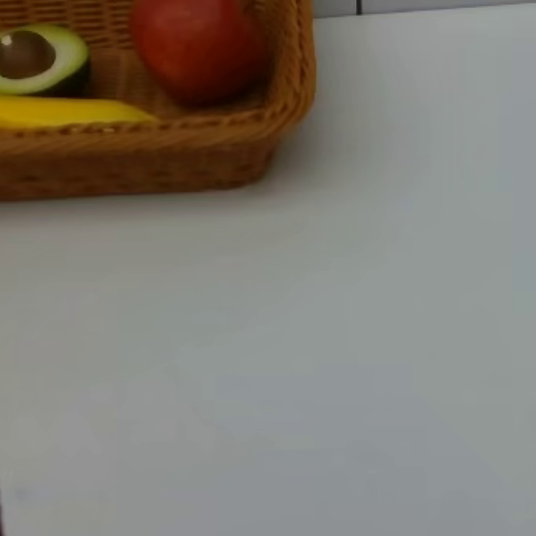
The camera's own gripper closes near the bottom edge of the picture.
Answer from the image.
Give the distance from the end effector fingertips to the tan basket at x=53, y=166. Give it in mm.
Answer:
424
Based on this wrist cam shot, is the apple at x=199, y=33 left of where the TCP is now? Answer yes or no.
Answer:
yes
How far must the end effector move forward until its tips are level with the apple at x=199, y=33? Give it in mm.
Answer:
444
